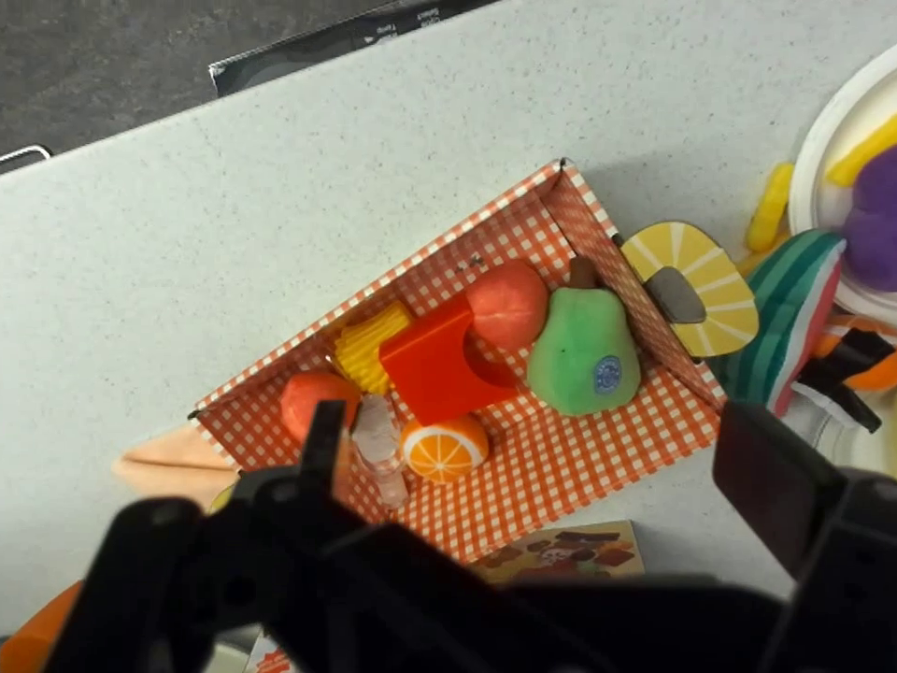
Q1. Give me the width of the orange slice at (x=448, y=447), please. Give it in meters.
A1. approximately 0.057 m

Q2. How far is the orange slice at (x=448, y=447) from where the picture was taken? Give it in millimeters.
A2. approximately 456 mm

